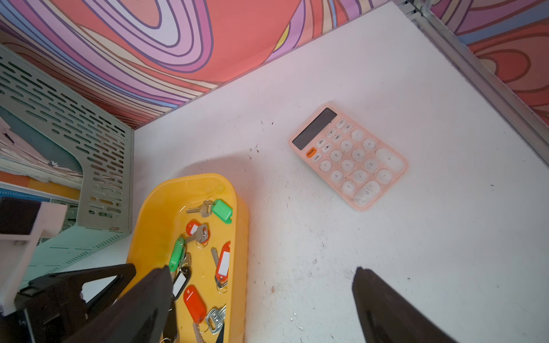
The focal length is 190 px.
<question>The distance from the gripper fingertips to the red-tagged key seen at [191, 297] is what?</question>
<answer>248mm</answer>
<question>can u tell if the pink calculator seen at [351, 159] is left or right of gripper</question>
<answer>right</answer>
<question>is the yellow box seen at [163, 219] more right than the gripper fingers
True or false?</question>
<answer>false</answer>
<question>Determine if the end effector, advanced 400mm along its pointing direction, would still be short of the pink calculator seen at [351, 159]. True or false?</question>
<answer>false</answer>
<question>Along the approach direction, how far is the yellow box seen at [163, 219] past the fingertips?</question>
<answer>194mm</answer>
